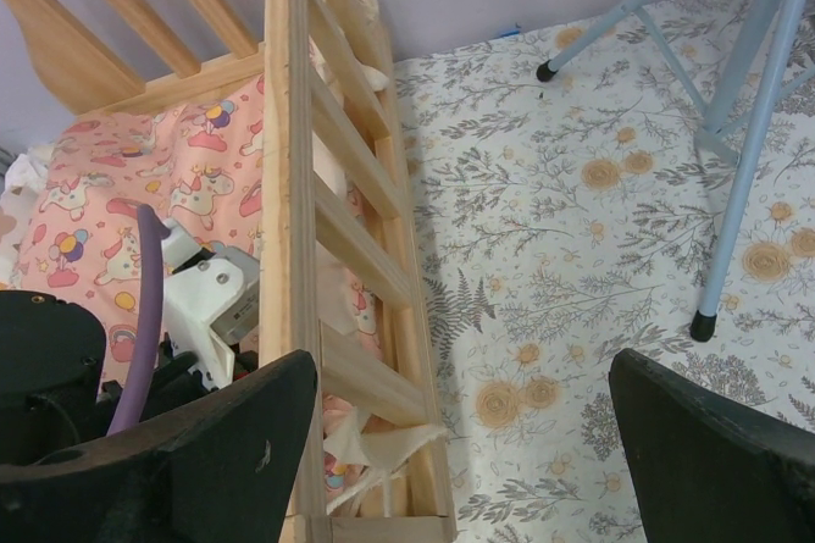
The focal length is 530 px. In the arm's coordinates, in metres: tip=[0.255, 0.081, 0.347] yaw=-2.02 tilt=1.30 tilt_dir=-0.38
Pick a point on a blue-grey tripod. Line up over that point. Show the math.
Blue-grey tripod: at (742, 170)
Spot straight below the gripper: (566, 476)
Error right in the image ≈ 0.158 m
Error up in the image ≈ 0.203 m
Image right, in the arm's axes = (cos(yaw), sin(yaw)) = (cos(-2.02), sin(-2.02)) = (-0.434, -0.901)
Image up, in the arm's axes = (-sin(yaw), cos(yaw)) = (0.901, -0.434)
Move = error right × image right + error up × image up = 0.158 × (-0.434, -0.901) + 0.203 × (0.901, -0.434) = (0.114, -0.230) m
Goal = tip + move = (0.255, 0.081) + (0.114, -0.230) = (0.369, -0.149) m
Distance to move = √(0.114² + (-0.230)²) = 0.257 m
Lined up before moving (within 0.02 m)? 0.257 ≥ 0.02, so no
